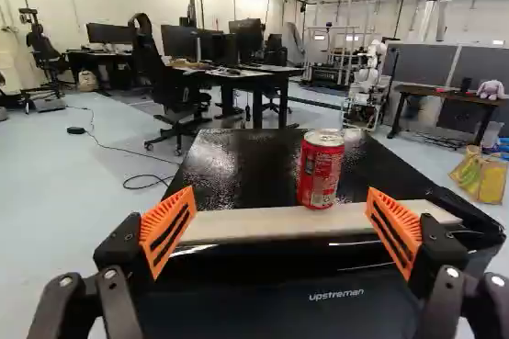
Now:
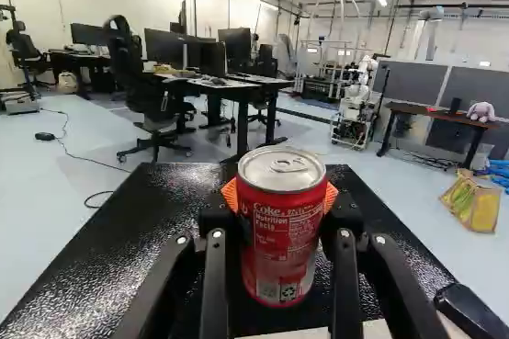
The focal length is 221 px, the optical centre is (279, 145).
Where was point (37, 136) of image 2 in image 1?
[69, 130]
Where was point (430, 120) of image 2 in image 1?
[440, 101]
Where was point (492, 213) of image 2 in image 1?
[499, 185]
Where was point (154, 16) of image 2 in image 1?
[163, 12]
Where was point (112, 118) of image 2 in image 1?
[133, 112]
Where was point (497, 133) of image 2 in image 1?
[507, 111]
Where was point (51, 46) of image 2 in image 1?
[69, 46]
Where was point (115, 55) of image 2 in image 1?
[139, 51]
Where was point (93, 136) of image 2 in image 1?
[119, 128]
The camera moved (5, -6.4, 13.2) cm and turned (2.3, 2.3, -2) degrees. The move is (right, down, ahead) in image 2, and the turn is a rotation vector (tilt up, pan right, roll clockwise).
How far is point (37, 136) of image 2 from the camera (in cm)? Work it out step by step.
In image 1: (69, 130)
Lens distortion: too large to triangulate
Depth ≈ 226.8 cm
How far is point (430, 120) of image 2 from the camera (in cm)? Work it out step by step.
In image 1: (440, 101)
Lens distortion: small
Without the rotation = (440, 101) rotated by (-2.3, -2.3, 2) degrees = (427, 117)
Parallax in x = 427 − 430 = -3 px, too small to triangulate
Depth ≈ 295.8 cm
